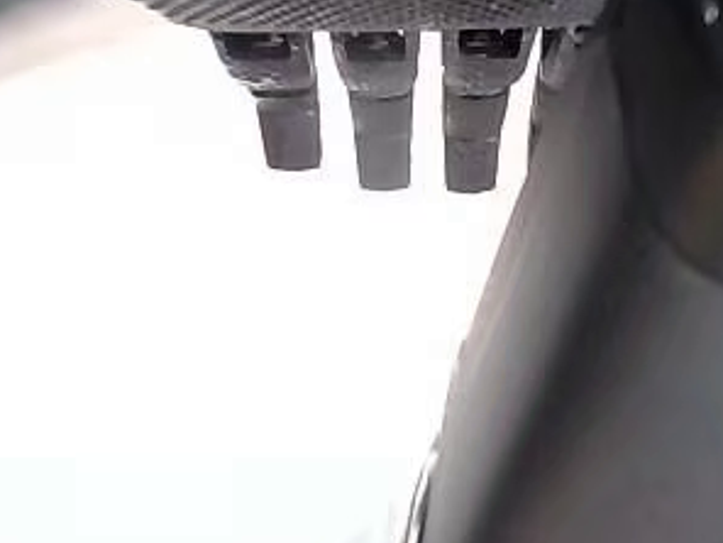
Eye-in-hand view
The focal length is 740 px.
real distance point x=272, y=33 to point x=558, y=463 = 7.5cm
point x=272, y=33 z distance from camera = 11.1cm
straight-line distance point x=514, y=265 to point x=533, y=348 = 1.0cm
